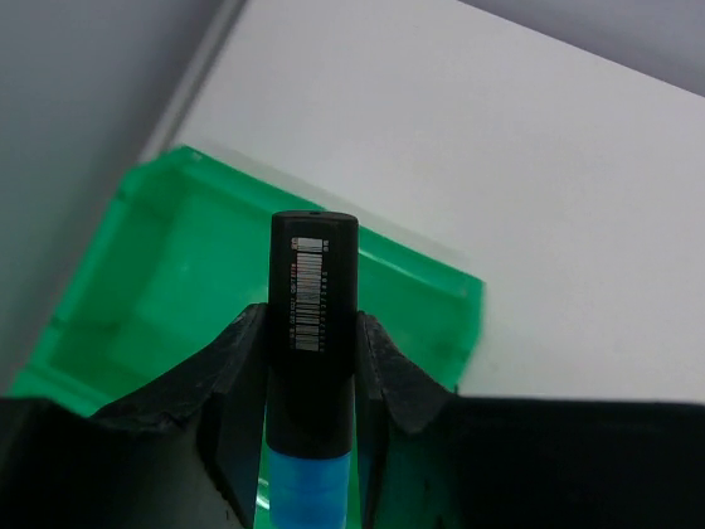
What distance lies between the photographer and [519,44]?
40.5cm

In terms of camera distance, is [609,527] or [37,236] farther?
[37,236]

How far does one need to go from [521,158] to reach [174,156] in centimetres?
26.2

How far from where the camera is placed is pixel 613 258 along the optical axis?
381 millimetres

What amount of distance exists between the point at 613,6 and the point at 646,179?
130 millimetres

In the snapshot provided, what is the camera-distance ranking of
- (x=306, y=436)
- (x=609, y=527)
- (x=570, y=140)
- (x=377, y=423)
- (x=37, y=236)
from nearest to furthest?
(x=609, y=527) < (x=377, y=423) < (x=306, y=436) < (x=37, y=236) < (x=570, y=140)

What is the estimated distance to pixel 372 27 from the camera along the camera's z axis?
407 millimetres

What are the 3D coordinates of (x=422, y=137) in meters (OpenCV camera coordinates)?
(0.055, -0.100, 0.394)

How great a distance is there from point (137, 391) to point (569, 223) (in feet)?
1.204

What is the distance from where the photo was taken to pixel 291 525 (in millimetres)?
134

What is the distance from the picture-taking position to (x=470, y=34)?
16.00 inches

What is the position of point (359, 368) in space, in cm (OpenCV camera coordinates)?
(0.1, 2.3, 11.1)

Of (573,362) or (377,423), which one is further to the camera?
(573,362)

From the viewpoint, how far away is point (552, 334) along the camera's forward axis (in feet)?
1.223

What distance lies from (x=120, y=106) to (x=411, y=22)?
0.806ft

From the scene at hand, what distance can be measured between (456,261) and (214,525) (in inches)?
12.78

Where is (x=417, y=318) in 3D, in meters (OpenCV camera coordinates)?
(0.048, 0.040, 0.370)

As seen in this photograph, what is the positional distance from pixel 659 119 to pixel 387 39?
22.4 cm

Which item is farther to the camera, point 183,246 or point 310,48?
point 310,48

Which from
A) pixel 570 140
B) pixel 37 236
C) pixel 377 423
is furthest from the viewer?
pixel 570 140

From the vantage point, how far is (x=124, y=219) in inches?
12.20

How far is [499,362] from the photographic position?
370 mm

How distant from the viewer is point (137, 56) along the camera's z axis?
38.3 cm
